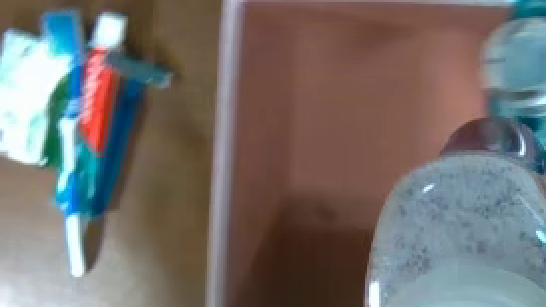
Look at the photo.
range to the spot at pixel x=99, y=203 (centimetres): 50.4
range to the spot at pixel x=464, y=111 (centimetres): 39.5
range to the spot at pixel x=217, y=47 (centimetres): 47.0
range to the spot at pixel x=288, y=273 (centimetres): 44.6
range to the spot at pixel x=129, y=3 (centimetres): 50.0
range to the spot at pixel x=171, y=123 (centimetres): 48.5
